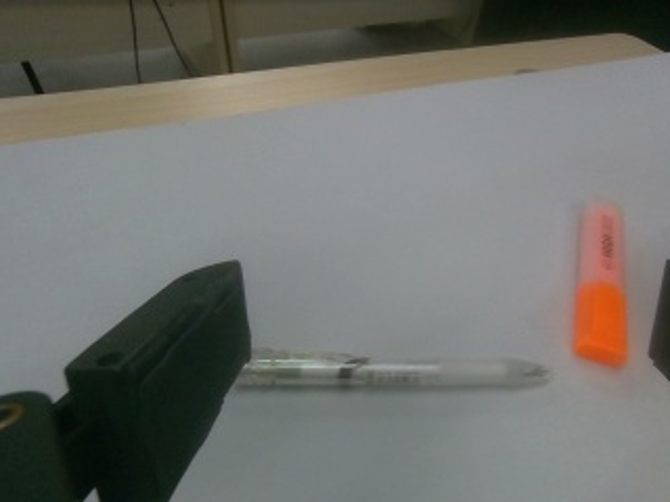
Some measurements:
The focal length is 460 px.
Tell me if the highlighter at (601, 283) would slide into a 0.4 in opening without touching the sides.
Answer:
no
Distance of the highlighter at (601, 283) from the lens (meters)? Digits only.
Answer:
0.239
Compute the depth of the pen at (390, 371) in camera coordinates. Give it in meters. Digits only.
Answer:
0.198
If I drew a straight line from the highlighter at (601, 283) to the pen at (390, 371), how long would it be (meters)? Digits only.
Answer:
0.122
